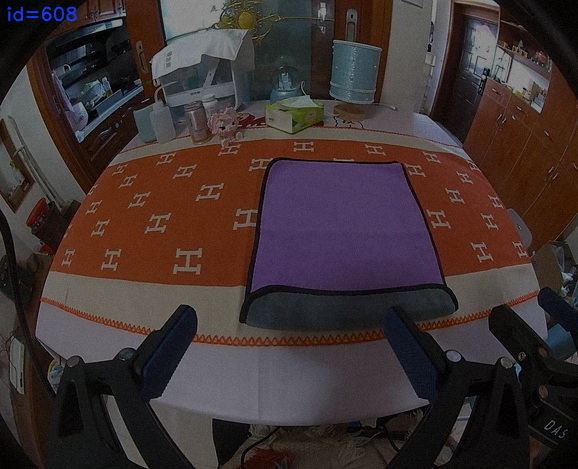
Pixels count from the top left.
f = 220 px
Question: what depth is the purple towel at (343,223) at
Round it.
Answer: 13 in

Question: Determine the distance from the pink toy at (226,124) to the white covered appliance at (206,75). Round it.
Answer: 10 in

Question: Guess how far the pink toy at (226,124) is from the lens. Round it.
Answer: 18 in

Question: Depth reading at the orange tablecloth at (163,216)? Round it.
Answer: 14 in

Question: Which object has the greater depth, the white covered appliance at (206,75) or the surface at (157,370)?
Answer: The white covered appliance at (206,75)

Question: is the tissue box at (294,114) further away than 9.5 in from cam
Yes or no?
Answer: Yes

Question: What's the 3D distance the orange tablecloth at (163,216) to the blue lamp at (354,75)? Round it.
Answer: 23 in

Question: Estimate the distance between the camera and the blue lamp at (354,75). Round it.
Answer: 18 in

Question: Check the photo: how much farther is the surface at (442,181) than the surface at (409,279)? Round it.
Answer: 5 in

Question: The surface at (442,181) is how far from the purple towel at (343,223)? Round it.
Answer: 12 in

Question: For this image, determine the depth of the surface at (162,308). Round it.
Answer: 11 in

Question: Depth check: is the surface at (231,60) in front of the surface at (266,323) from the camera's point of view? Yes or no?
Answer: No

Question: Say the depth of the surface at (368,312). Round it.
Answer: 10 in

